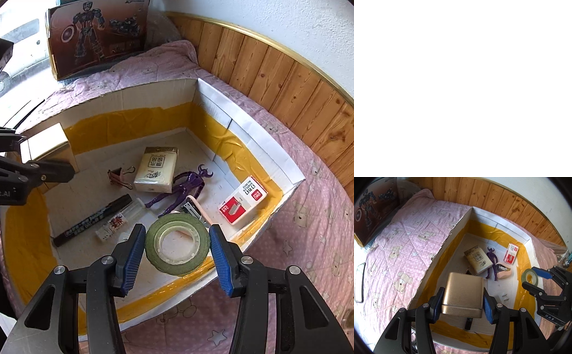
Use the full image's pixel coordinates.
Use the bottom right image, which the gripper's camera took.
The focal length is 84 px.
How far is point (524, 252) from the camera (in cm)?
22.5
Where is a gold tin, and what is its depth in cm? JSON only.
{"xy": [463, 292], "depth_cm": 8.5}
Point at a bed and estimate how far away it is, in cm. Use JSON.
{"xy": [394, 245], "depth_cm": 23.7}
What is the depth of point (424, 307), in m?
0.071
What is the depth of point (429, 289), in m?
0.136
